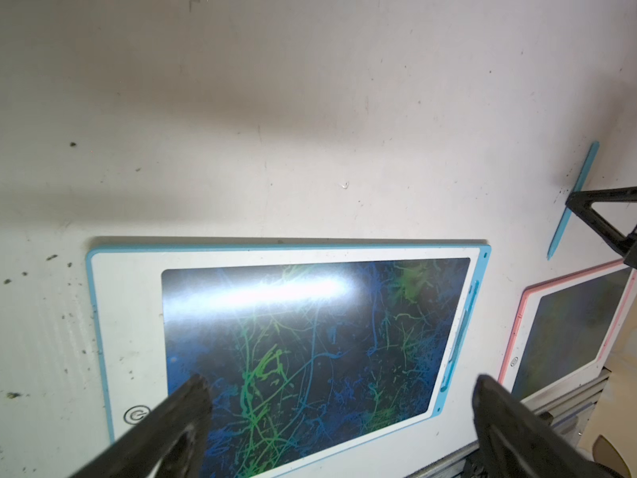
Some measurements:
- Does reaching the pink-framed tablet mean moving the hand left or right?
- right
